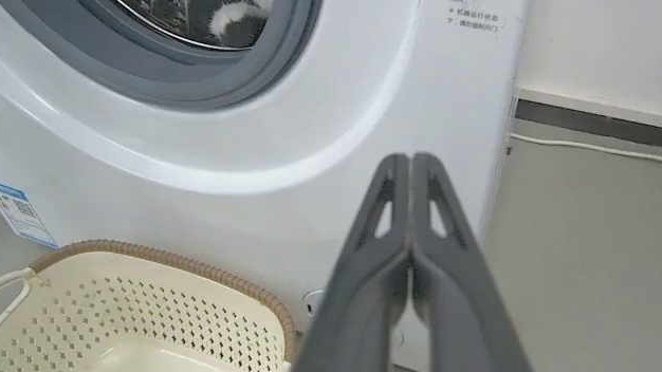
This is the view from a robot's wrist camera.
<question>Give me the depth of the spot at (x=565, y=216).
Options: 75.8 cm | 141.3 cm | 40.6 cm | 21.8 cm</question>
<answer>75.8 cm</answer>
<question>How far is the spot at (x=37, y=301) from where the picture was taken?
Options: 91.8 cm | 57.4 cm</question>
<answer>57.4 cm</answer>
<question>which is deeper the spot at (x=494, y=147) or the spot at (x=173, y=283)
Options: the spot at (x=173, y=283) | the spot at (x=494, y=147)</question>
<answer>the spot at (x=173, y=283)</answer>
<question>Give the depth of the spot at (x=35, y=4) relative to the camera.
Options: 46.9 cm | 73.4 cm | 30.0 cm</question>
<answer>46.9 cm</answer>
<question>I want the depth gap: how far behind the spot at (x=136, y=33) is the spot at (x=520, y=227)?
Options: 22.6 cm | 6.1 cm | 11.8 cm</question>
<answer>22.6 cm</answer>
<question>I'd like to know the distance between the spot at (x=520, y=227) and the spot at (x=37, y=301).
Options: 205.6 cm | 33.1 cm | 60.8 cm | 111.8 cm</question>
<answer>60.8 cm</answer>
